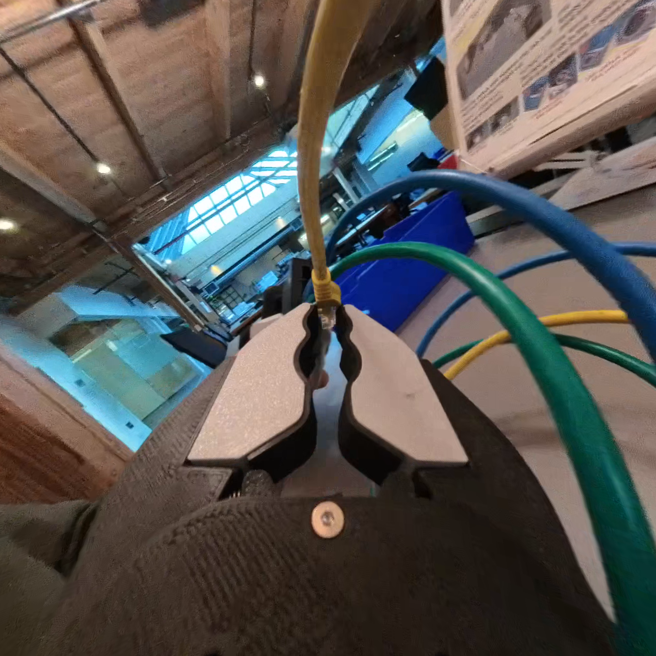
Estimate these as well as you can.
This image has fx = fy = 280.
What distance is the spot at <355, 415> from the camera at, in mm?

Roughly 74 millimetres from the viewpoint.

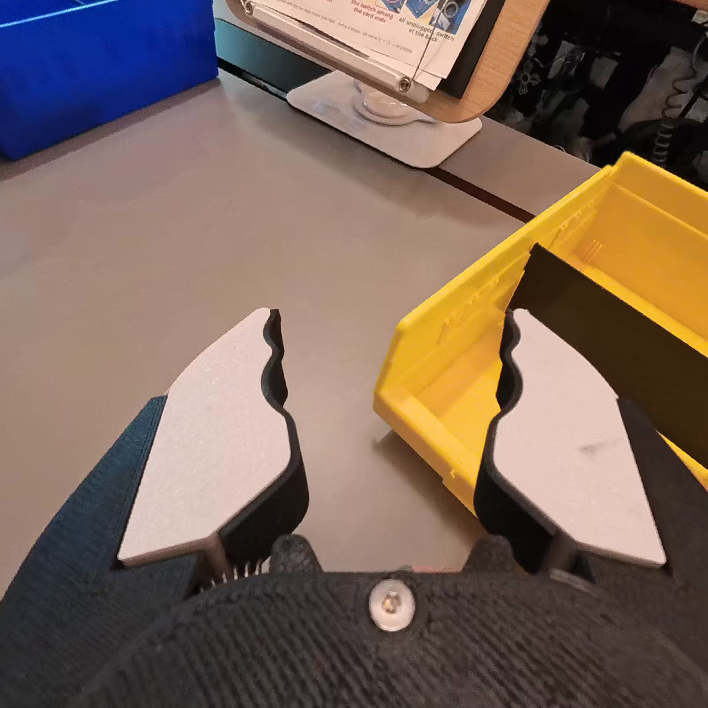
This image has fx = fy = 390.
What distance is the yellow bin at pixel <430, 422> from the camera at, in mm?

Roughly 222 millimetres from the viewpoint.

